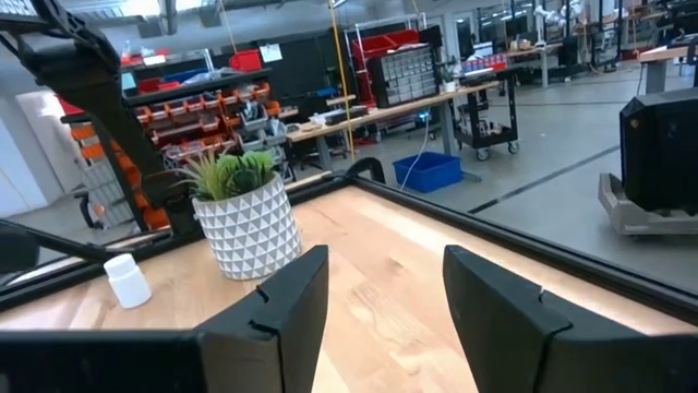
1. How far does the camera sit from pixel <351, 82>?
369.2 cm.
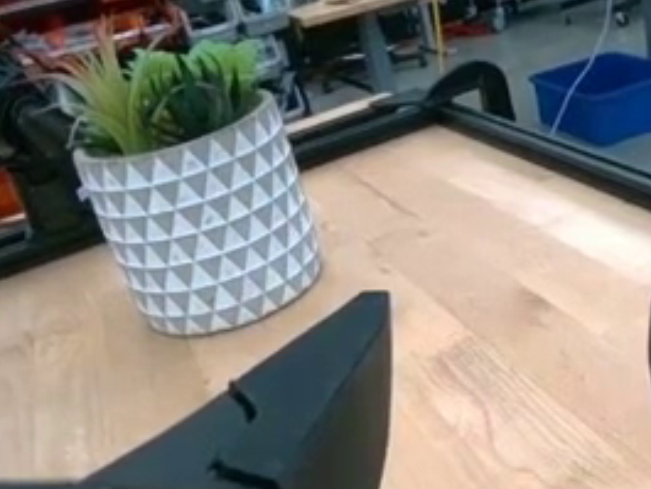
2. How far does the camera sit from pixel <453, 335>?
43.8 cm.
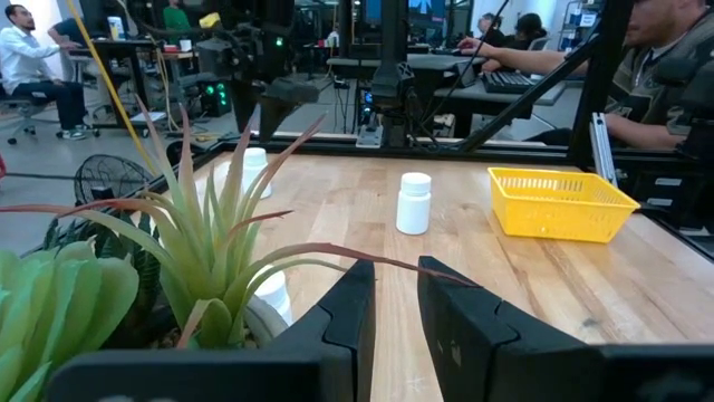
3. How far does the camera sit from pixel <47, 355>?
9.1 cm.
